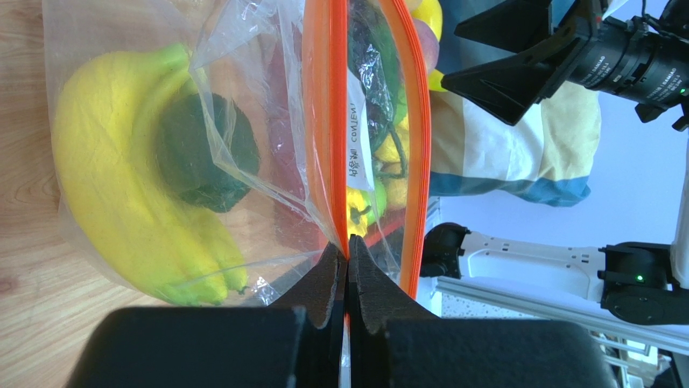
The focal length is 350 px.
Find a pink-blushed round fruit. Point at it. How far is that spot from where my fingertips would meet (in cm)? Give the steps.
Where the fingertips would meet: pixel (347, 242), depth ≈ 14.9 cm
Pink-blushed round fruit: pixel (431, 49), depth ≈ 40.7 cm
Ahead = object depth − fingertip depth = 40.7 − 14.9 = 25.8 cm
Right of the fingertips ≈ 9.7 cm
Down from the fingertips ≈ -19.2 cm
Distance = √(ahead² + right² + down²) = √(25.8² + 9.7² + (-19.2)²) = 33.6 cm
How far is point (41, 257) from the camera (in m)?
0.226
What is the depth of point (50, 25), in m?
0.216
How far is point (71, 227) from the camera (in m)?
0.236
